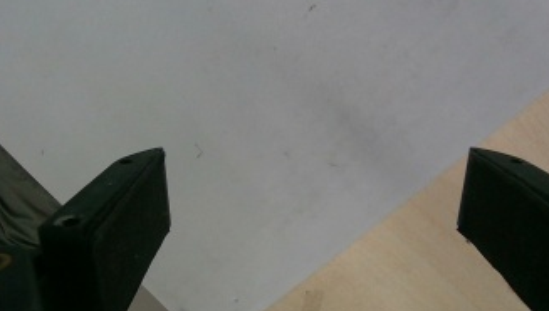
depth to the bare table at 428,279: 24.1 centimeters
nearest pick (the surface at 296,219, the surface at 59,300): the surface at 59,300
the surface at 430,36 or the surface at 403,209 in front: the surface at 430,36
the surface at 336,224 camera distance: 22.0 centimeters
